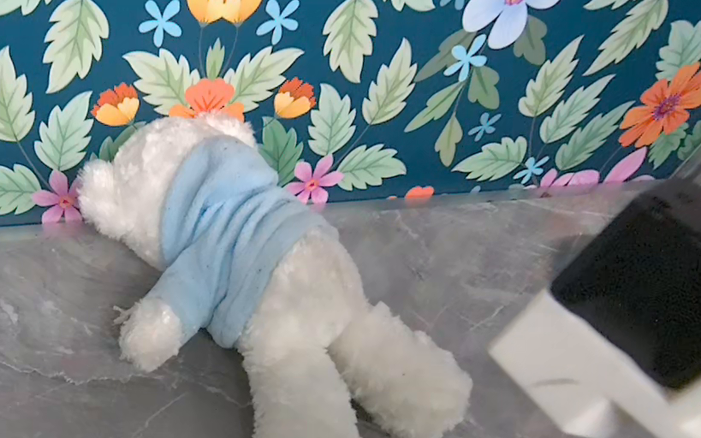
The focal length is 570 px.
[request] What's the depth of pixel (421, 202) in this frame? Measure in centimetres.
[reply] I'd estimate 67.0 cm.
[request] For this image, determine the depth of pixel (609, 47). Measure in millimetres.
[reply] About 664 mm.
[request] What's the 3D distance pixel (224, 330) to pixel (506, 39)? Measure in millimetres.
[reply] Best guess: 364 mm.
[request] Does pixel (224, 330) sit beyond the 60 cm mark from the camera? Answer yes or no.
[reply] no
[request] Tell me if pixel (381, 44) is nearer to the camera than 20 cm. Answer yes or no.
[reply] no
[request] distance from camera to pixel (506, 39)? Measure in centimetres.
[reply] Estimated at 60.2 cm.
